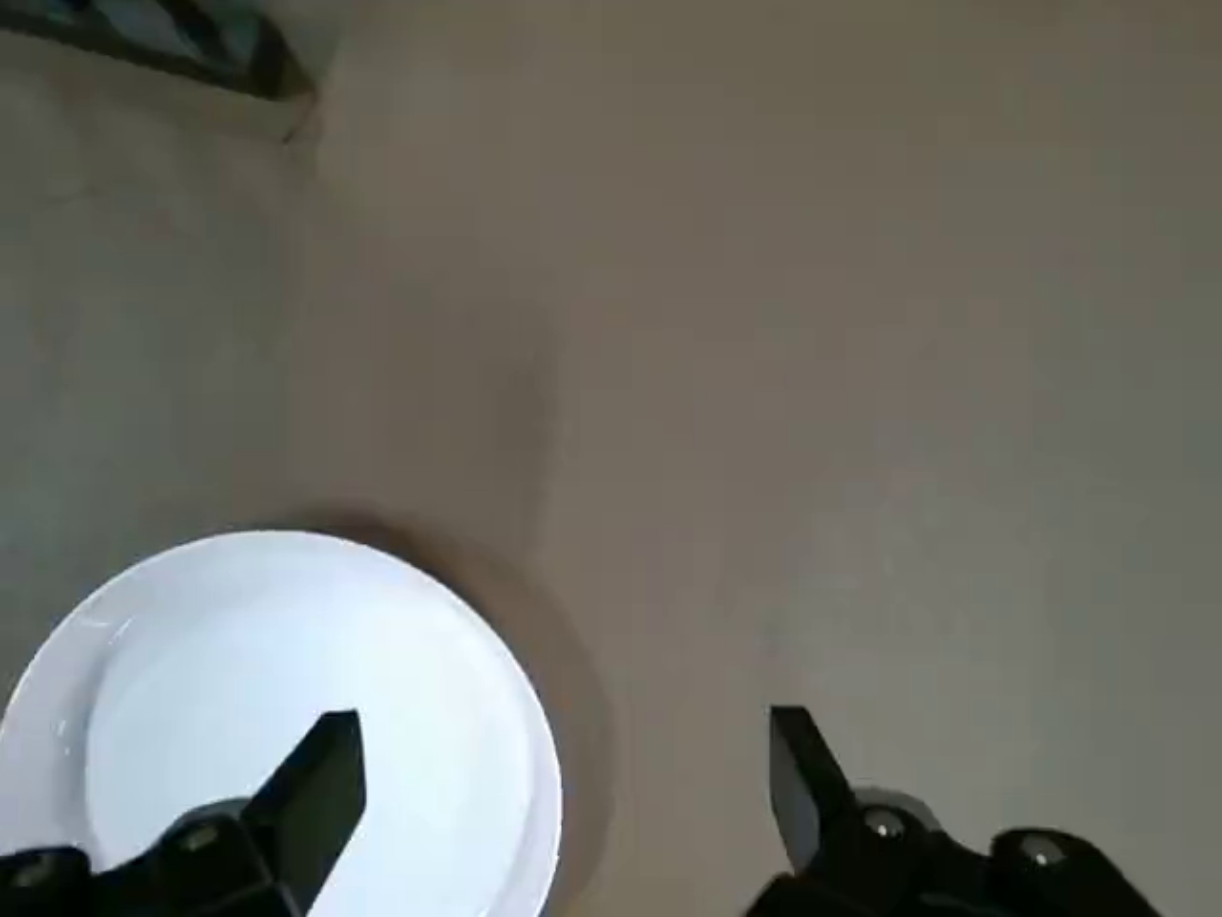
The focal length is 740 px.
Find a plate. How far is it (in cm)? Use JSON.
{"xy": [167, 696], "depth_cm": 25.5}
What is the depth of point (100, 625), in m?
0.245
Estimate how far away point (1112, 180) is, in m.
0.257
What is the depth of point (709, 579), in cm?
25.9
